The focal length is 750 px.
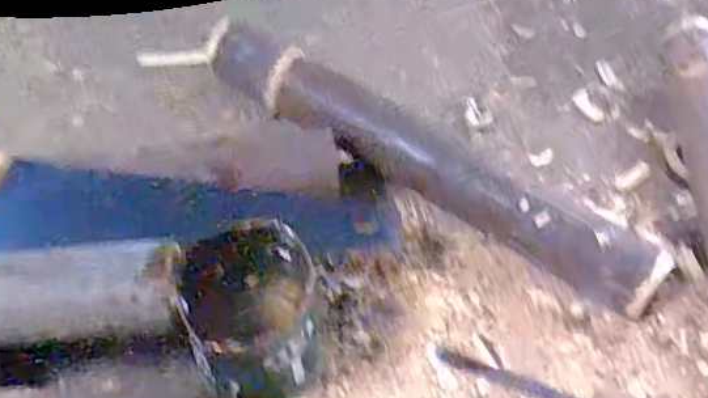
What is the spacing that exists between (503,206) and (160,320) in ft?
0.962

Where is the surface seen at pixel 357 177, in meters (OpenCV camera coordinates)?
(0.003, -0.019, 0.660)

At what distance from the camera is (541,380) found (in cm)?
59.1

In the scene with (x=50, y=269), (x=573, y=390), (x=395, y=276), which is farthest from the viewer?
(x=395, y=276)

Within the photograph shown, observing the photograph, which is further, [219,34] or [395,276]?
[219,34]

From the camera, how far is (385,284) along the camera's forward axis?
0.641 metres

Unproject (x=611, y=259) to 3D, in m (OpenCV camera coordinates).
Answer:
(0.206, 0.049, 0.595)

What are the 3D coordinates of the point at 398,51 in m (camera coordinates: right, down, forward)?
(0.048, -0.160, 0.815)

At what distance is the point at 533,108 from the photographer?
75.1 centimetres

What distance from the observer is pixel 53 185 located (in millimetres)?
568

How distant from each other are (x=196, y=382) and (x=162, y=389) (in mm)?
24

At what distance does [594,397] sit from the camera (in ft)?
1.906

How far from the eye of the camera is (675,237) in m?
0.663

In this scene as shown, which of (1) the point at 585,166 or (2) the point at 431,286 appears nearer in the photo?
(2) the point at 431,286

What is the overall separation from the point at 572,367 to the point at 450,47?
0.376 metres

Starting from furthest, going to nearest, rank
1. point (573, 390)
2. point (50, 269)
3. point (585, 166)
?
point (585, 166) → point (573, 390) → point (50, 269)

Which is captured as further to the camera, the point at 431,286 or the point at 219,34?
the point at 219,34

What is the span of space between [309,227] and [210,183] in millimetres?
93

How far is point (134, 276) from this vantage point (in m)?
0.510

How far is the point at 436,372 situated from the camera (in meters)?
0.596

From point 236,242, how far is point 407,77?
0.320m

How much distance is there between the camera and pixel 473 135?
743 millimetres

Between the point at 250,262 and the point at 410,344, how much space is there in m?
0.151
